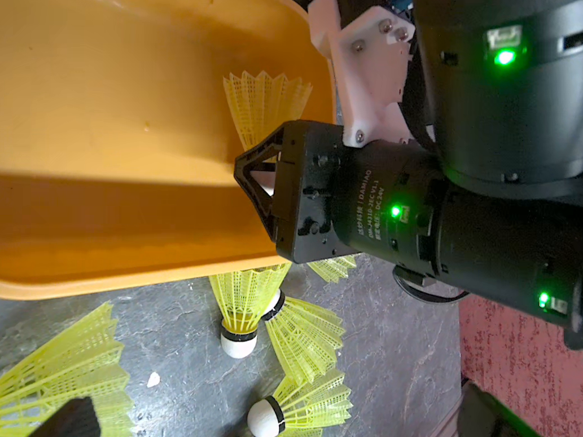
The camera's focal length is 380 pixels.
Q: What depth would a depth sensor at the camera report for the neon yellow-green shuttlecock at column 304, row 326? Tell me briefly.
A: Roughly 301 millimetres from the viewpoint.
Q: Is the gripper currently to the right of the neon yellow-green shuttlecock at column 304, row 326, so that it must move left? Answer yes or no.
A: no
